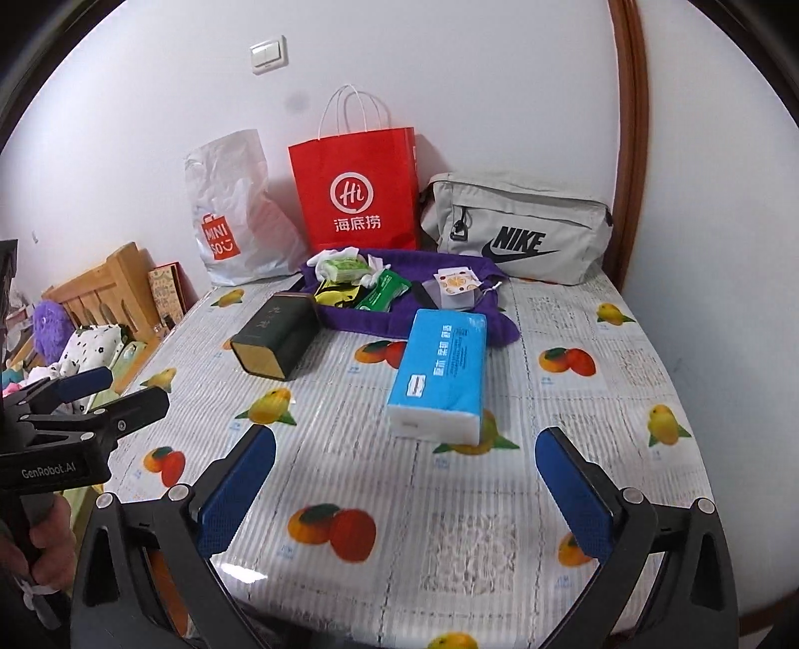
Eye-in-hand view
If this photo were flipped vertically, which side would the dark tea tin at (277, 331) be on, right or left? left
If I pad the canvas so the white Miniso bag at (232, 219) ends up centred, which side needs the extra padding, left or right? left
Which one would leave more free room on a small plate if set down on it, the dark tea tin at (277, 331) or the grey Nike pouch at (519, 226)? the dark tea tin
